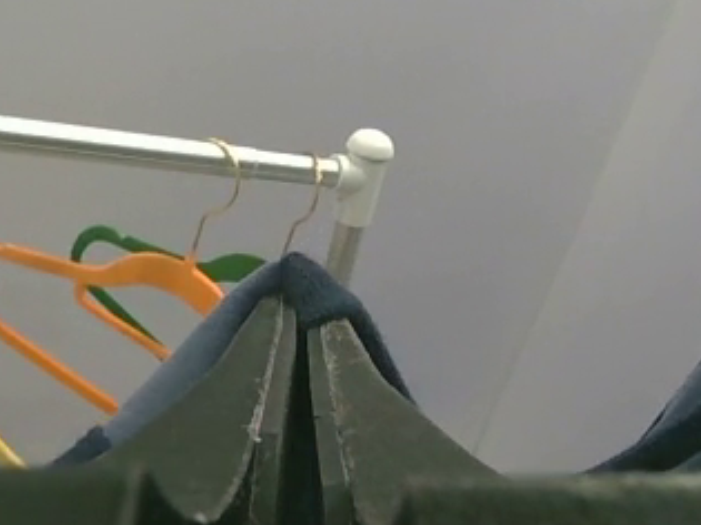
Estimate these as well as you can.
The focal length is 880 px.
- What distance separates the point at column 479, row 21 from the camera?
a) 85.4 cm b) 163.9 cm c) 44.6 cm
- a
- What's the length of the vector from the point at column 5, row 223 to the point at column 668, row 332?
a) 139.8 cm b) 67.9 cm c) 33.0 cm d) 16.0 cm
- b
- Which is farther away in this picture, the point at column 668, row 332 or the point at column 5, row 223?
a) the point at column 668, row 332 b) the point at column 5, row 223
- a
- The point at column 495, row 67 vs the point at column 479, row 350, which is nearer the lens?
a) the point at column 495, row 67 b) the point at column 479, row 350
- a
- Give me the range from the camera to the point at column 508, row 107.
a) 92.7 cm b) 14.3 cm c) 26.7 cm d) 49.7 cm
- a
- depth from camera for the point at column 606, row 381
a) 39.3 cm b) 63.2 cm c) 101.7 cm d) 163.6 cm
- c
